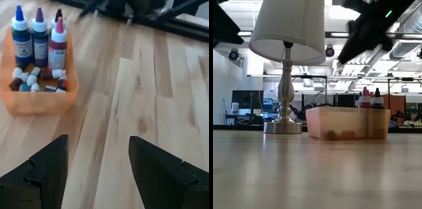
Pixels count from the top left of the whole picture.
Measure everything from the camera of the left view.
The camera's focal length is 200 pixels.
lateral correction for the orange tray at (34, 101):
Left 9.0 centimeters.
